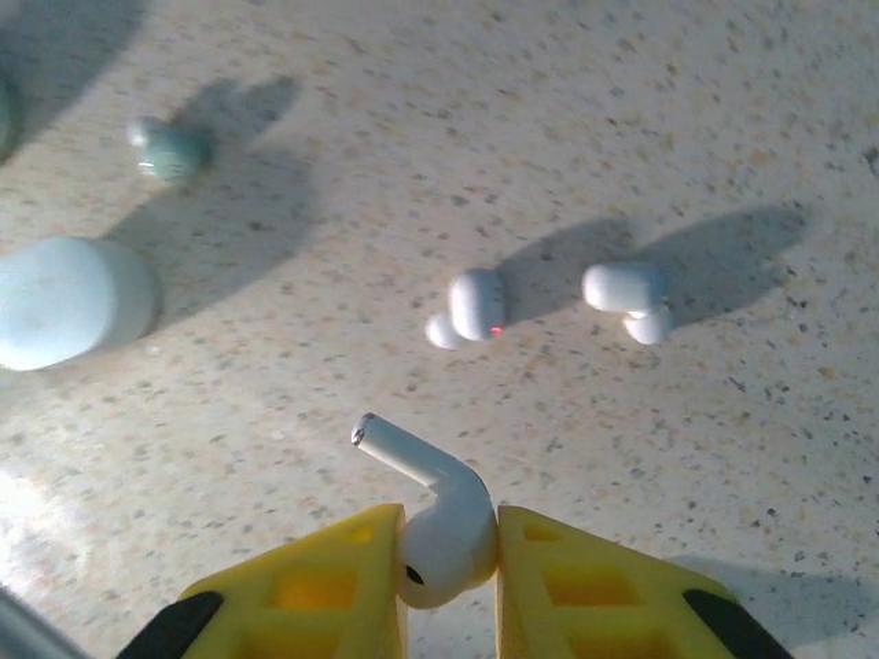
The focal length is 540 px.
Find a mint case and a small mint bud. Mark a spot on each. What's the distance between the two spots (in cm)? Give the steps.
Mint case: at (69, 304), depth: about 17.1 cm
Small mint bud: at (169, 150), depth: about 17.4 cm
Gap across the image: about 5.9 cm
Depth gap = 17.4 - 17.1 = 0.3 cm
Distance = sqrt(gap across the image^2 + depth gap^2) = sqrt(5.9^2 + 0.3^2) = 5.9 cm
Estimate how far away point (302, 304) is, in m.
0.181
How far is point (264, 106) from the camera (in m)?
0.178
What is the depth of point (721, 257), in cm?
15.0
